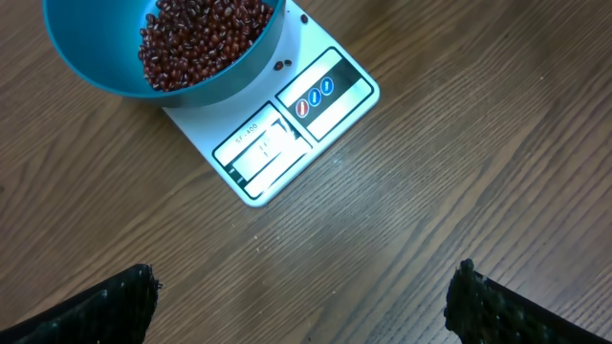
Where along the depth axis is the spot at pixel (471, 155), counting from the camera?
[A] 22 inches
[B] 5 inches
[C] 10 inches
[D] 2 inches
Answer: C
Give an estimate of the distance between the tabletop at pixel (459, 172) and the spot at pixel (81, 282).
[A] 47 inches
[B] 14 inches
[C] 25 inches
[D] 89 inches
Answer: B
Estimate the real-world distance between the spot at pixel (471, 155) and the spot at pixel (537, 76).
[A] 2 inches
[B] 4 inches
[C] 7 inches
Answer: B
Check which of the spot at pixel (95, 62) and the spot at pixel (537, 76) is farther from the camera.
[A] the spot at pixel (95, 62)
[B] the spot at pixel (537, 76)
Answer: B
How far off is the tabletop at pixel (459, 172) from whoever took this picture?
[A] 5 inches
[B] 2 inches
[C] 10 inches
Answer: C
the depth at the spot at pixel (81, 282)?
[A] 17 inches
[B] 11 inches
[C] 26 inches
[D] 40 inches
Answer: B
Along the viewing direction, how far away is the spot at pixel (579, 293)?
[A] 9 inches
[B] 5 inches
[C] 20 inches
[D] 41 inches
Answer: A
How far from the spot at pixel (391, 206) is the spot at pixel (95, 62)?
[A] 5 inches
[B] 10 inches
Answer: B
